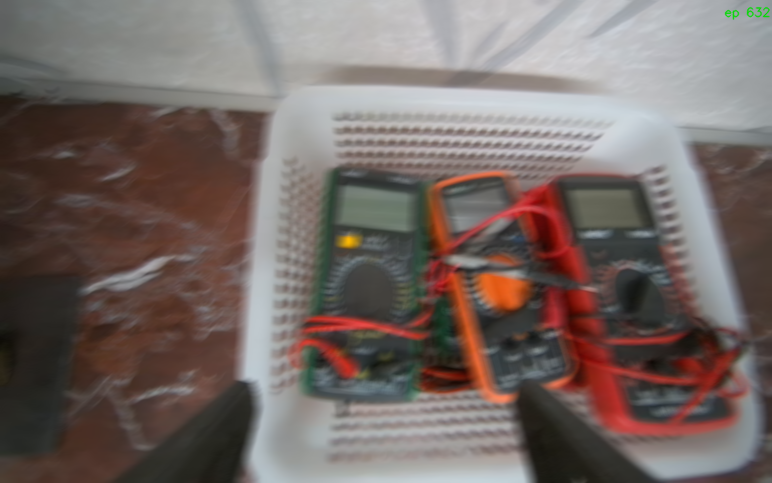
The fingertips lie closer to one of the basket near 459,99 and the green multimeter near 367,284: the green multimeter.
